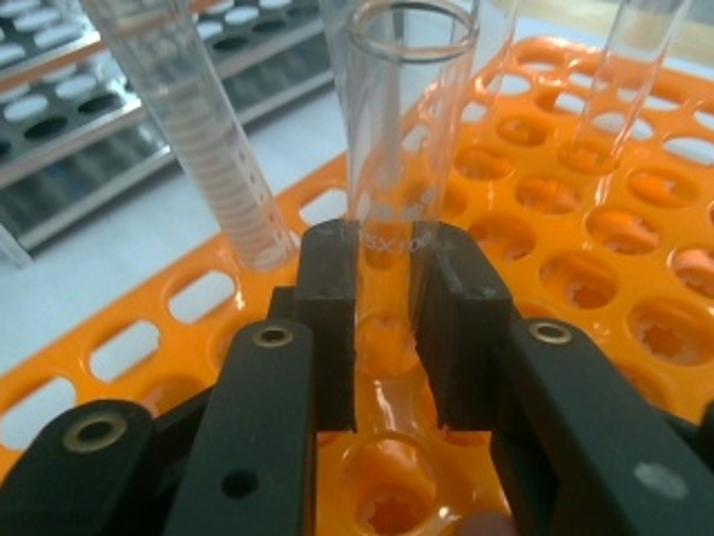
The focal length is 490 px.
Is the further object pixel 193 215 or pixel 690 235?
pixel 193 215

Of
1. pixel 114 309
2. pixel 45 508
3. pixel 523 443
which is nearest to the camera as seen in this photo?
pixel 45 508

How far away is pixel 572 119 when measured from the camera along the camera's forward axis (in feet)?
0.53

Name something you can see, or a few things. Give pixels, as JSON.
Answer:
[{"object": "clear open tube", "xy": [400, 135]}]

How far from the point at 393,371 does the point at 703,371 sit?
2.52 inches

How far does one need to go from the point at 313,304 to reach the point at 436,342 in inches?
0.92

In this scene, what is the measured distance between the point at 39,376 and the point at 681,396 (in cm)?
14.1

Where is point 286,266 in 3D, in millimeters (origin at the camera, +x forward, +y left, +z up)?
(130, 19, 0)

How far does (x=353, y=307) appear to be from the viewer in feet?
0.26

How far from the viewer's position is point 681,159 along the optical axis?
5.77 inches

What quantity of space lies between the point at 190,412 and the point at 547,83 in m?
0.17

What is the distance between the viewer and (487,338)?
0.08 meters

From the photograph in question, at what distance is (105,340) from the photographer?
0.392 ft

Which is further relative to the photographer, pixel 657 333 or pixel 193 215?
pixel 193 215

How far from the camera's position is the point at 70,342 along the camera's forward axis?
11.8cm

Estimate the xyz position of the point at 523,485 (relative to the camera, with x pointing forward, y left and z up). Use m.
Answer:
(0.069, -0.024, -0.031)

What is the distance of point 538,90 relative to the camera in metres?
0.18

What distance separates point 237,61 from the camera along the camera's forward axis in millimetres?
227
